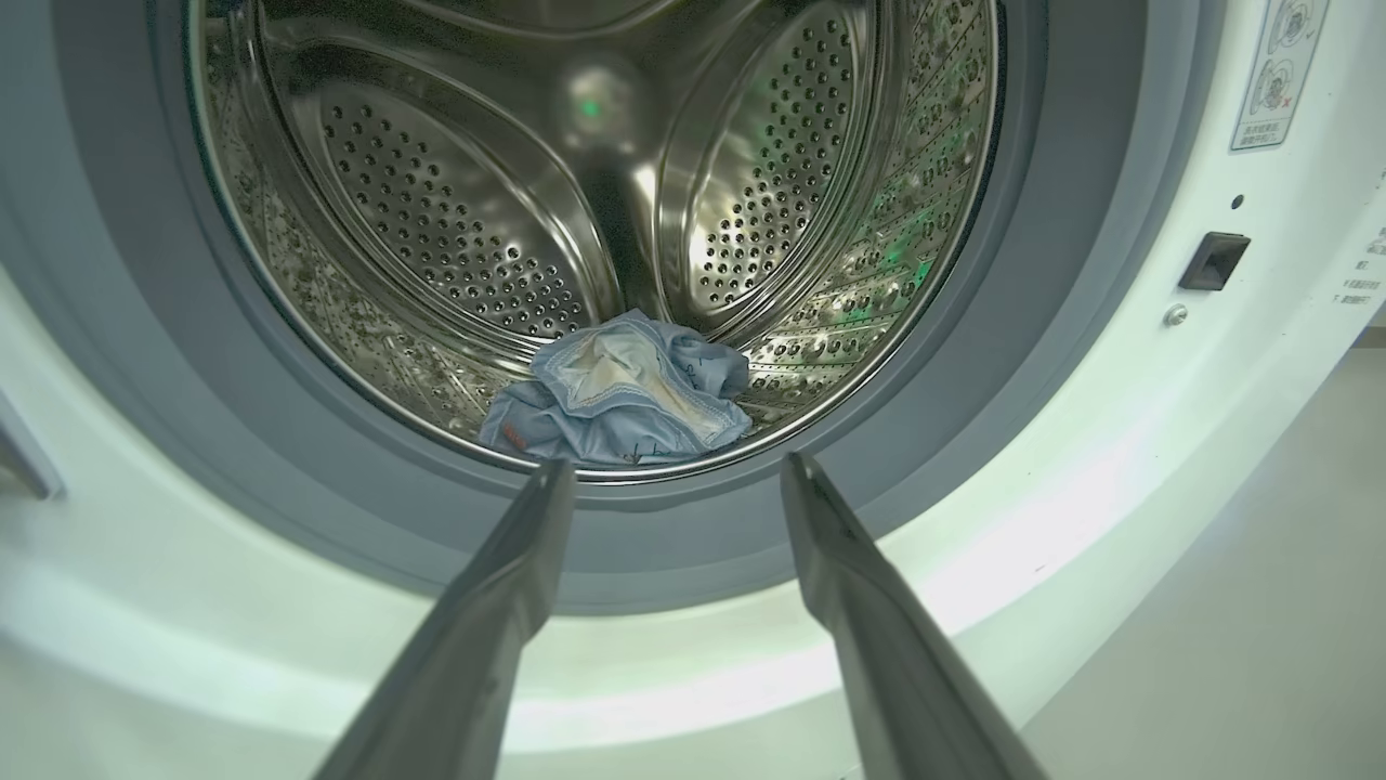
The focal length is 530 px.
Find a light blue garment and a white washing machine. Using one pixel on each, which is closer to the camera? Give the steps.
Light blue garment: at (628, 404), depth: about 28.4 cm
White washing machine: at (257, 529), depth: about 15.4 cm
Depths: 15.4 < 28.4
Closer: white washing machine
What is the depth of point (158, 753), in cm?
17.8
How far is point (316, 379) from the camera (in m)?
0.195
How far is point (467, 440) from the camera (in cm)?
25.5
